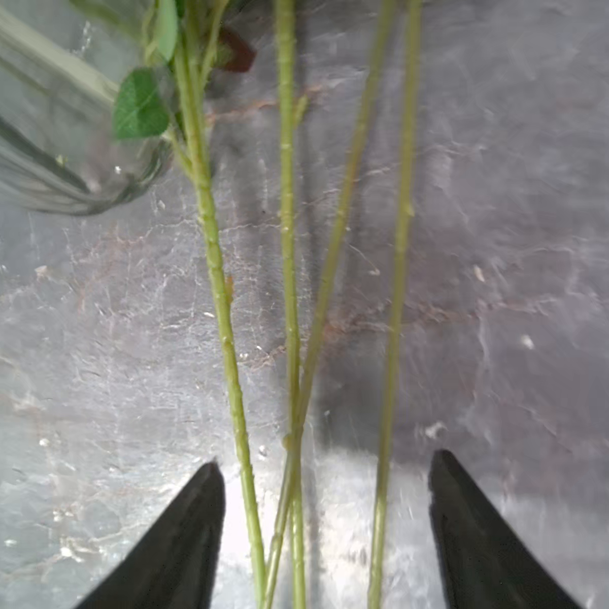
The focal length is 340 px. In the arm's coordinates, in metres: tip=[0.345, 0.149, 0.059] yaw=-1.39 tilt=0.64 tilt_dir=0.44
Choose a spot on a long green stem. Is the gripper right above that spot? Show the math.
Long green stem: at (405, 212)
Where the gripper would land: (344, 445)
Gap right in the picture ≈ 0.027 m
Gap up in the picture ≈ 0.090 m
Picture right, in the arm's axes = (cos(yaw), sin(yaw)) = (cos(-1.39), sin(-1.39)) = (0.180, -0.984)
Picture up, in the arm's axes = (-sin(yaw), cos(yaw)) = (0.984, 0.180)
Move = gap right · picture right + gap up · picture up = 0.027 · (0.180, -0.984) + 0.090 · (0.984, 0.180) = (0.093, -0.010) m
New position = tip + move = (0.345, 0.149) + (0.093, -0.010) = (0.438, 0.139) m
Distance to move = √(0.093² + (-0.010)²) = 0.094 m
Lined up (within 0.02 m)? 0.094 ≥ 0.02, so no
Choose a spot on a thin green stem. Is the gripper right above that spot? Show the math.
Thin green stem: at (188, 83)
Where the gripper would land: (344, 445)
Gap right in the picture ≈ -0.055 m
Gap up in the picture ≈ 0.129 m
Picture right, in the arm's axes = (cos(yaw), sin(yaw)) = (cos(-1.39), sin(-1.39)) = (0.180, -0.984)
Picture up, in the arm's axes = (-sin(yaw), cos(yaw)) = (0.984, 0.180)
Move = gap right · picture right + gap up · picture up = -0.055 · (0.180, -0.984) + 0.129 · (0.984, 0.180) = (0.117, 0.077) m
New position = tip + move = (0.345, 0.149) + (0.117, 0.077) = (0.462, 0.226) m
Distance to move = √(0.117² + 0.077²) = 0.140 m
Lined up (within 0.02 m)? 0.140 ≥ 0.02, so no
